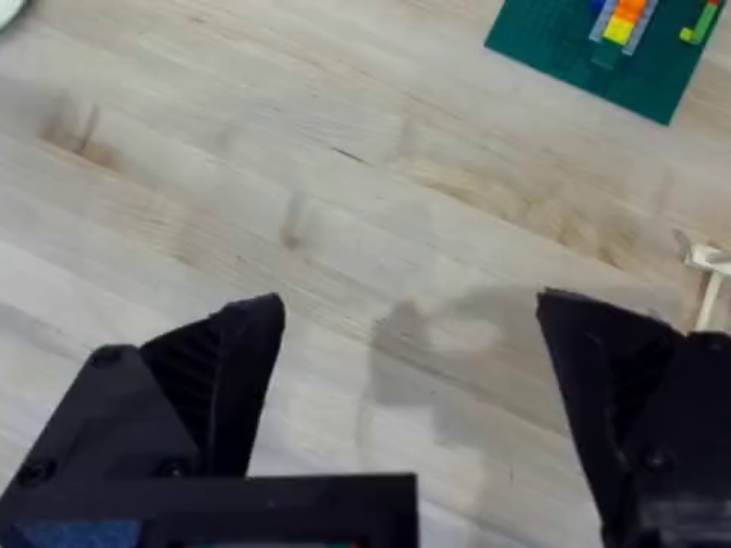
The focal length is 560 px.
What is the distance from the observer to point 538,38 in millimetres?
436

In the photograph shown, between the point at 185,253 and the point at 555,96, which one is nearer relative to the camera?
the point at 555,96

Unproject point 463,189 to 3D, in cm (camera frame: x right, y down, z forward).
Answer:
(7.9, -6.8, 44.0)

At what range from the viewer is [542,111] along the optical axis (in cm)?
43.5

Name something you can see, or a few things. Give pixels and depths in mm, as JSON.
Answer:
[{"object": "green baseplate", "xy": [606, 44], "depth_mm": 368}]

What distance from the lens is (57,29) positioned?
1.624 feet

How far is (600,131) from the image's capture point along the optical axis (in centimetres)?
42.8

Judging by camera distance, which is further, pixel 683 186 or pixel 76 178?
pixel 76 178

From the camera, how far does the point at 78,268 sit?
1.571ft

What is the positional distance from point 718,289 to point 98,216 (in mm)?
499

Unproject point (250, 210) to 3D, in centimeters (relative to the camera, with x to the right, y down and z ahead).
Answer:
(-9.3, -5.2, 46.3)

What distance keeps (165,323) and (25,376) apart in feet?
0.409

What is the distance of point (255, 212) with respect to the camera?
0.462 m

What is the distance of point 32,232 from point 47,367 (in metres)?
0.114

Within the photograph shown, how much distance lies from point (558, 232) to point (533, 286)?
0.047 meters

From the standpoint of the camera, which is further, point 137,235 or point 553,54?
point 137,235

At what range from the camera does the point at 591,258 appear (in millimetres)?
423

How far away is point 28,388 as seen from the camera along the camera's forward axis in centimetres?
47.8
